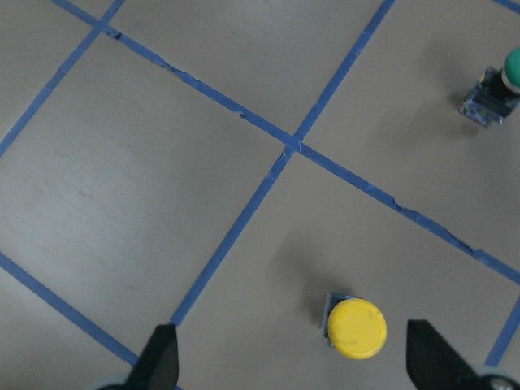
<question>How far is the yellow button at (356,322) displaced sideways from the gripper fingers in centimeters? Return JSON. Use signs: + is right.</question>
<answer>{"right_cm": 5.0}</answer>
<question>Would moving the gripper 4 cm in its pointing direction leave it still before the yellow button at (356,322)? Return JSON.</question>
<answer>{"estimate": true}</answer>
